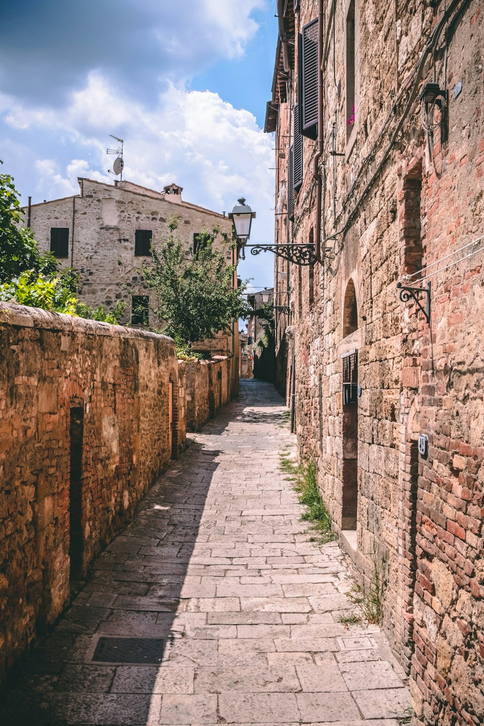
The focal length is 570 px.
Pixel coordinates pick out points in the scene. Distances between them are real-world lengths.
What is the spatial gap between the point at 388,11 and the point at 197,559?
524 cm

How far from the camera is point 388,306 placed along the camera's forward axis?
14.1ft

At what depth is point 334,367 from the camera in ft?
23.0

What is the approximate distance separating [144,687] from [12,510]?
4.64 feet

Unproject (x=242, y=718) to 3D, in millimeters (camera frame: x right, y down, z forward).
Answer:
(1, 2065, 3311)

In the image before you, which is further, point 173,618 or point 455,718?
point 173,618

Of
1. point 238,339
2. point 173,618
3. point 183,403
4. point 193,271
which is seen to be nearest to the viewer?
point 173,618

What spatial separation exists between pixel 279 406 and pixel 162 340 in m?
13.5

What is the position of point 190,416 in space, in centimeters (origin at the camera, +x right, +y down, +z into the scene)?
(-135, 140, 1499)

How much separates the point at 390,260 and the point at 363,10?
270cm

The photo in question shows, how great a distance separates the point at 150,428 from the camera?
889 cm

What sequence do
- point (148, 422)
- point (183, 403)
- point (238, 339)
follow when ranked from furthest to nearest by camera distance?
point (238, 339)
point (183, 403)
point (148, 422)

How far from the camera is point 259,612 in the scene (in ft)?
15.7

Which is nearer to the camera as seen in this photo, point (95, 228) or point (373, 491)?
point (373, 491)

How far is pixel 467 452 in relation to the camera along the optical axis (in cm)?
266

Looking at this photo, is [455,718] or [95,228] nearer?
[455,718]

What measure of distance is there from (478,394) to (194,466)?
862cm

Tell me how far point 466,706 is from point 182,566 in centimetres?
367

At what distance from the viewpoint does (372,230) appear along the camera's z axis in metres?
4.81

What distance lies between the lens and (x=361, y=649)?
4.07m

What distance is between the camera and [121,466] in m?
6.89

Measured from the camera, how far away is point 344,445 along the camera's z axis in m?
6.31

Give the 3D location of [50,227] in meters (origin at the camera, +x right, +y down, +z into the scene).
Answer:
(-7.46, -5.27, 22.23)
